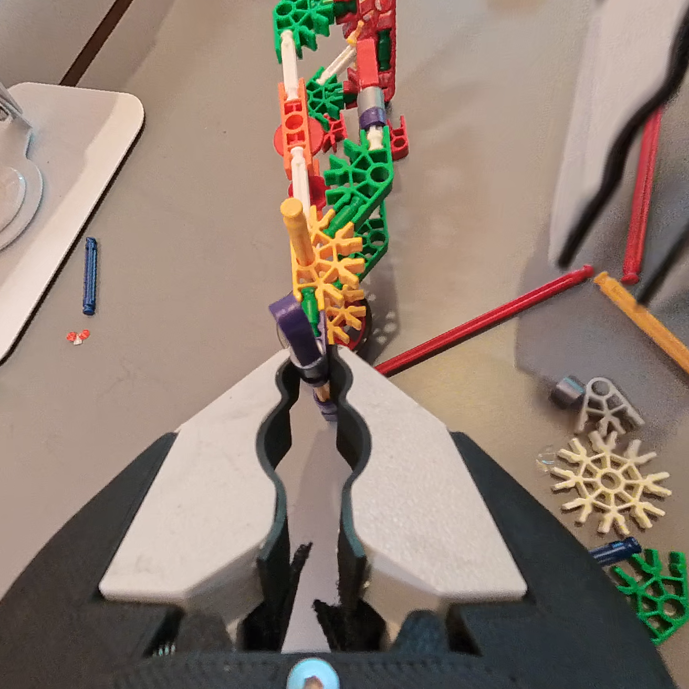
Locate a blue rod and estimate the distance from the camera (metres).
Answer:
(90, 275), 0.257 metres

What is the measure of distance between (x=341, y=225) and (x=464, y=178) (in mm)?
119

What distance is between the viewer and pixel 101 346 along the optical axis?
0.242 m

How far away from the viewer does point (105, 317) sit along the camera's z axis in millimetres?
249

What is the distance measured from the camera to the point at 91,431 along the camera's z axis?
8.66 inches

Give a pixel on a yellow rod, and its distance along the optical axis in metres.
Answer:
[686, 359], 0.174 metres

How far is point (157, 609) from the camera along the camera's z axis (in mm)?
55

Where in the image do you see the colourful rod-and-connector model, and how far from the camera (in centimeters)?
(336, 119), 21.0 centimeters

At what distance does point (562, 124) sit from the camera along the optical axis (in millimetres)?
235

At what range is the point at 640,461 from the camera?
0.162m

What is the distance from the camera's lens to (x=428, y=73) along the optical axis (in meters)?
0.269

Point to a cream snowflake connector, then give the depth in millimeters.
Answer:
(608, 481), 166 millimeters

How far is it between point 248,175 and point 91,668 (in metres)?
0.264

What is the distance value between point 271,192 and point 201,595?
0.783ft

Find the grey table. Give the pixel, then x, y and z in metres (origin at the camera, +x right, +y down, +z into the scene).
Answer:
[195, 272], at (-0.089, -0.040, 0.248)

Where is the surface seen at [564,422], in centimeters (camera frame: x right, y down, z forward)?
(8.9, 3.4, 17.8)

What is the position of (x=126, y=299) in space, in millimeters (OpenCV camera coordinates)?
(-133, -25, 252)

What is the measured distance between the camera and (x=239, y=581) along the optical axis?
0.202 ft

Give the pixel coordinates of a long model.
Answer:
(336, 152)
